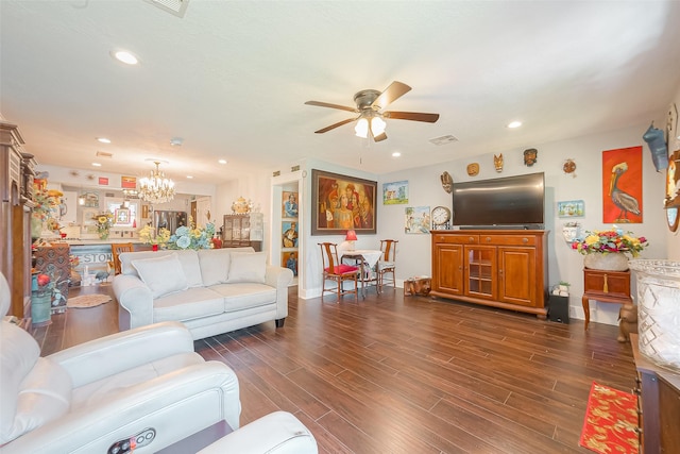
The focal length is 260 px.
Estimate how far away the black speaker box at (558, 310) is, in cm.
344.1
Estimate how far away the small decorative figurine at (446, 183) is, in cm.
484.4
